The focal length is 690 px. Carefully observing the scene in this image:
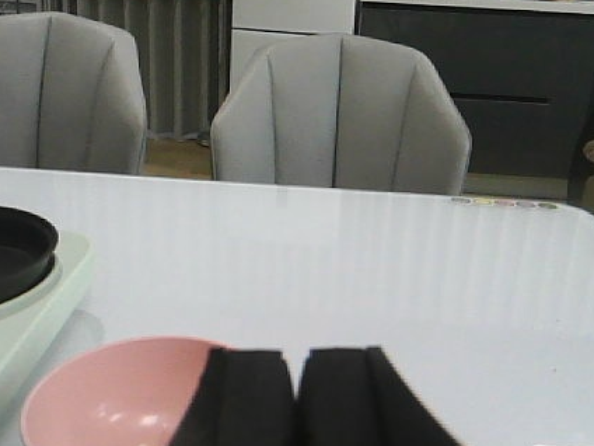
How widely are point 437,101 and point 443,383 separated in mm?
841

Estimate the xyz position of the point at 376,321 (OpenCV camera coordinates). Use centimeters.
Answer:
(6.8, 8.5, 59.4)

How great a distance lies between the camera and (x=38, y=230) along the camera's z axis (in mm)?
537

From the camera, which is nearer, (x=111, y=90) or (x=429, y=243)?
(x=429, y=243)

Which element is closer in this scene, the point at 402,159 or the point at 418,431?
the point at 418,431

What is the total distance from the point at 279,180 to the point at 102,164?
0.34 metres

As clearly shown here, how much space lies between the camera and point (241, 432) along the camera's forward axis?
0.09m

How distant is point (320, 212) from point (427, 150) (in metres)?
0.49

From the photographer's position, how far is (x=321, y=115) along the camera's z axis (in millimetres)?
1353

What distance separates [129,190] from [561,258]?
20.44 inches

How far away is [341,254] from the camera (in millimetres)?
728

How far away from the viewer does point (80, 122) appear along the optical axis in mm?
1345

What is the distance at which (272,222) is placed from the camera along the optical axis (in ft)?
2.63

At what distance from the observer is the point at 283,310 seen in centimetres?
60.1

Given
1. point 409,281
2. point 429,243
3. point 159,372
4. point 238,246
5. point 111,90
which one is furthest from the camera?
point 111,90

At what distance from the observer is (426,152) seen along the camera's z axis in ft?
4.17

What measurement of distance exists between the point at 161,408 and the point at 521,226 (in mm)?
574

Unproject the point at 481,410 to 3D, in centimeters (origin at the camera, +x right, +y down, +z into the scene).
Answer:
(12.7, 12.9, 48.5)

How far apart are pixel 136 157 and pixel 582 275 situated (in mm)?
824

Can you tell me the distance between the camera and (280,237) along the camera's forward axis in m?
0.76

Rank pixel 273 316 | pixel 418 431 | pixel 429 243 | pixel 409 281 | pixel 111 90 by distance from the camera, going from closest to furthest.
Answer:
pixel 418 431 < pixel 273 316 < pixel 409 281 < pixel 429 243 < pixel 111 90

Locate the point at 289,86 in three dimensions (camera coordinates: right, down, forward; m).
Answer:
(-0.015, -0.264, 1.329)

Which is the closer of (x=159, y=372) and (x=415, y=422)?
(x=415, y=422)
